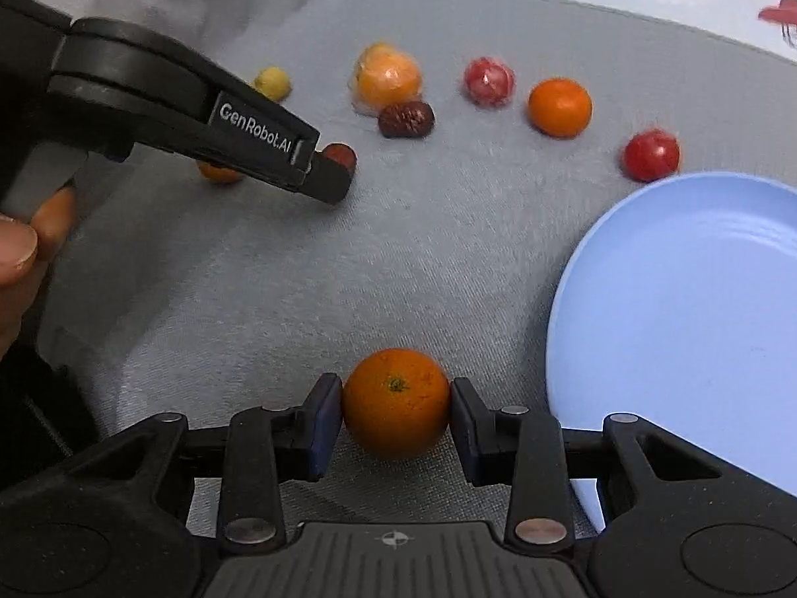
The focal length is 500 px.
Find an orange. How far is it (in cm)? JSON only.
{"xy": [395, 396], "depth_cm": 13.0}
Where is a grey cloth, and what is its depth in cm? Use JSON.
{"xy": [197, 298], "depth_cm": 23.8}
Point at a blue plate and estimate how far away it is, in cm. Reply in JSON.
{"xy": [722, 307], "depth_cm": 18.6}
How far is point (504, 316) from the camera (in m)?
0.21
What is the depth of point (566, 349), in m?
0.17
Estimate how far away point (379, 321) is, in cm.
21.5
